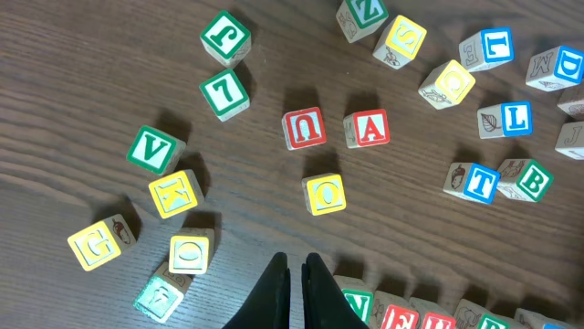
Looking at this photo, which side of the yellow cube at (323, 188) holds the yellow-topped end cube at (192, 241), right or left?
left

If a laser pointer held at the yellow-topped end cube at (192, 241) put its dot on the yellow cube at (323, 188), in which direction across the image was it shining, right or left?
right

